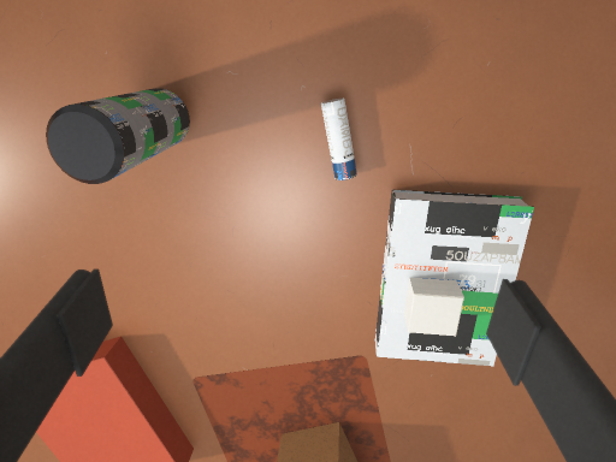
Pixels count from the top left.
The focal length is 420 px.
How far off is the can from the hand's fingertips (cm)? Roughly is fine. 22 cm
How far is it, along the gripper's heading, from the fingertips to the battery (cm)? Roughly is fine. 28 cm
camera view, up or down, to get the fingers pointed at the block seen at (433,306) Down
Along the approach axis, how far is the book ahead of the jaws (cm)? Roughly is fine. 25 cm
How far does the hand need to go straight ahead to be even with the block seen at (433,306) (cm)? Roughly is fine. 22 cm
Relative to the hand, does the book fall on the left or right? Right
